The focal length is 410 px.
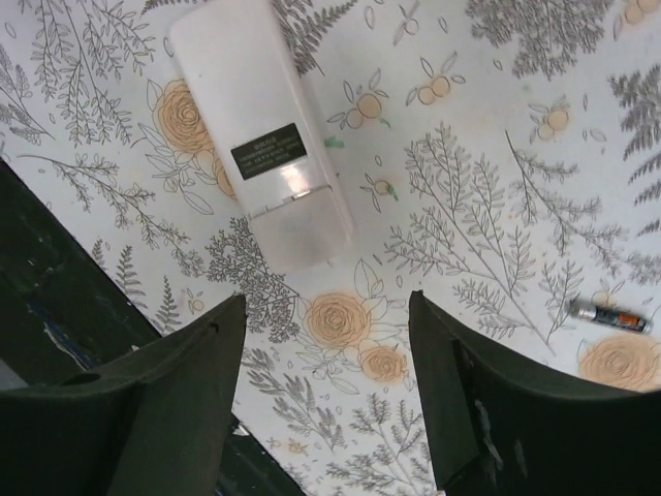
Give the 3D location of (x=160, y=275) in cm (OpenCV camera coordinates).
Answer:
(-10.9, 1.5, 25.9)

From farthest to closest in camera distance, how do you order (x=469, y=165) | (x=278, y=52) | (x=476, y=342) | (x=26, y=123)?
(x=26, y=123) > (x=469, y=165) > (x=278, y=52) > (x=476, y=342)

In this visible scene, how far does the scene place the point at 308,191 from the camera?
8.30 inches

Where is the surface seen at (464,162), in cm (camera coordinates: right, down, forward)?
(7.0, -4.7, 21.3)

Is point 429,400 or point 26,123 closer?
point 429,400

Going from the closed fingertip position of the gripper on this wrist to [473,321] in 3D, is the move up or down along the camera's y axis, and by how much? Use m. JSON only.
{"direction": "down", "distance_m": 0.023}

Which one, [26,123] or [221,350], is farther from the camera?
[26,123]

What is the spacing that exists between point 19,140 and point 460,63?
0.832 feet

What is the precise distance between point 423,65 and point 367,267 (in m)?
0.112

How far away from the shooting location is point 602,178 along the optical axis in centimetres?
20.8

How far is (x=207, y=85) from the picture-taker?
0.651 feet

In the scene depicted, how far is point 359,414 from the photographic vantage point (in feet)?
0.909

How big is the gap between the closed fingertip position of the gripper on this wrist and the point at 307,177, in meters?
0.083

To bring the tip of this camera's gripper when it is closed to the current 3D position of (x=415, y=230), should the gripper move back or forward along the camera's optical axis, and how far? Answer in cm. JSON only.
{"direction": "forward", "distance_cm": 8.0}

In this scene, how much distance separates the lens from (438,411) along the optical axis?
4.28 inches

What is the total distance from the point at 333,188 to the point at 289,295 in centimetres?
7.8

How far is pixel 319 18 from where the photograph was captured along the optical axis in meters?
0.199

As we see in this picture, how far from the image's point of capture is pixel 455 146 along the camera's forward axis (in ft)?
0.693

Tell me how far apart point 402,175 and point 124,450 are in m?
0.187

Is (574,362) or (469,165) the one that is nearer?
(469,165)

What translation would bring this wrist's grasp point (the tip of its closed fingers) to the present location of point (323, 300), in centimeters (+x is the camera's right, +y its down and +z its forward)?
(-0.3, 1.0, 10.1)

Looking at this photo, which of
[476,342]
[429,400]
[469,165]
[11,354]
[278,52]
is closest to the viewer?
[476,342]

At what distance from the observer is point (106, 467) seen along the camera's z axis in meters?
0.061

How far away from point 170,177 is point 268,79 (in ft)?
0.279

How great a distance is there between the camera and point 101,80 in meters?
0.221

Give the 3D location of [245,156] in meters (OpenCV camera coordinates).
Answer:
(-0.044, -0.049, 0.208)

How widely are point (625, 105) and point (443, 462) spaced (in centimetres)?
19.3
